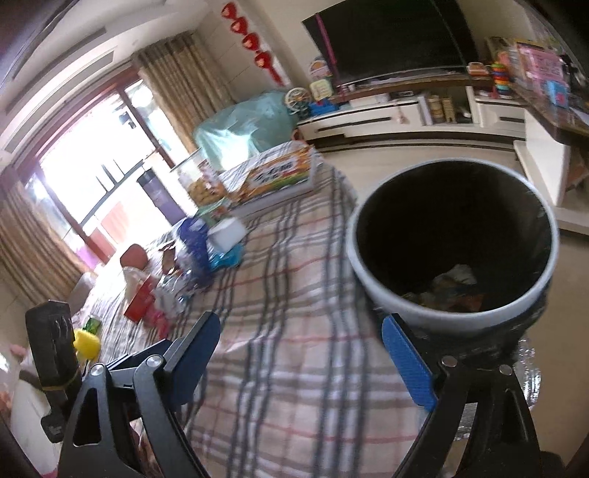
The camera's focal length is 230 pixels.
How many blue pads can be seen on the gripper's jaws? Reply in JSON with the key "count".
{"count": 2}
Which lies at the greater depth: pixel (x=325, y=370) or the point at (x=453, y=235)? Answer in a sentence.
In terms of distance to the camera, between pixel (x=325, y=370) and the point at (x=453, y=235) the larger belongs to the point at (x=453, y=235).
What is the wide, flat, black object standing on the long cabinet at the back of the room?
It is a television.
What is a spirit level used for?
A spirit level is used to check whether a surface is perfectly horizontal or vertical.
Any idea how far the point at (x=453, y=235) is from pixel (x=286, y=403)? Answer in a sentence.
A string stretched from the point at (x=453, y=235) to pixel (x=286, y=403) would measure 26.6 centimeters.
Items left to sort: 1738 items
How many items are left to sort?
1738 items
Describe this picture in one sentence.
A gripper is held over a checked tablecloth with a pile of mixed items on one side and a round bin on the other, in a room with a window and a television.
